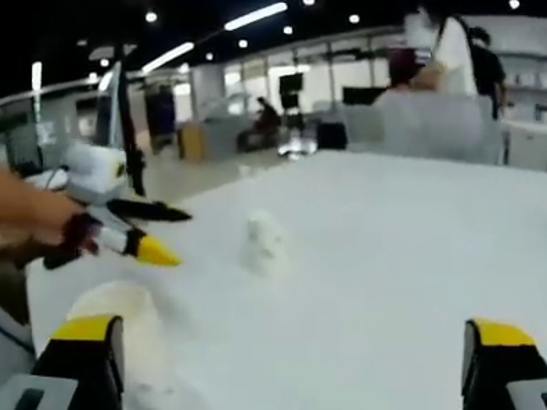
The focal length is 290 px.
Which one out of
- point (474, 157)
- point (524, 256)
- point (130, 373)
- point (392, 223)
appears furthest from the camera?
point (474, 157)

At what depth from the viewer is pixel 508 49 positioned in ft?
9.867

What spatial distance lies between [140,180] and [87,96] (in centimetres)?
587.4

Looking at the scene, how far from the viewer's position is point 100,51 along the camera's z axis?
4.404 meters

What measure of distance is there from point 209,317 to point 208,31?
5761mm

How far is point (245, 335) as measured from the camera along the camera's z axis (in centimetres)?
30.1

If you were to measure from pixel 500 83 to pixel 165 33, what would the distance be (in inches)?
209.12

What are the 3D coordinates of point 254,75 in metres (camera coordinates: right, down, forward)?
(-0.413, -2.596, 5.501)

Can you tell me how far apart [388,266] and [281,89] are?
16.067 feet

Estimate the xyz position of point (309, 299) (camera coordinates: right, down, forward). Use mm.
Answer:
(44, 118, 351)

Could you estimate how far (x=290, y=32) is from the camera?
17.083ft

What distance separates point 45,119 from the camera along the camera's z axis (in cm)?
453.4

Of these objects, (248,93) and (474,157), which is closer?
(474,157)

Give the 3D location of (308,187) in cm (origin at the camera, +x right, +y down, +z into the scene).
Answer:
(9.4, -4.7, 79.6)

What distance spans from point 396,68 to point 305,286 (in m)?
2.880

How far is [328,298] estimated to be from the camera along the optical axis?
348mm

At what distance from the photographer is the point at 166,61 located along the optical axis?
204.94 inches

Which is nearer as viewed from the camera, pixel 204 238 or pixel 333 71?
pixel 204 238

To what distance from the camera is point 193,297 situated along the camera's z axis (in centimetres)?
37.8

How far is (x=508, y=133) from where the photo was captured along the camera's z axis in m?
1.931

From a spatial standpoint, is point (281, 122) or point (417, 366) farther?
point (281, 122)

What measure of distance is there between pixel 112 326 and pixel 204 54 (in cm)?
615.7

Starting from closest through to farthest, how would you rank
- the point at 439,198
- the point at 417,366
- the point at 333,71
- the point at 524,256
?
the point at 417,366, the point at 524,256, the point at 439,198, the point at 333,71
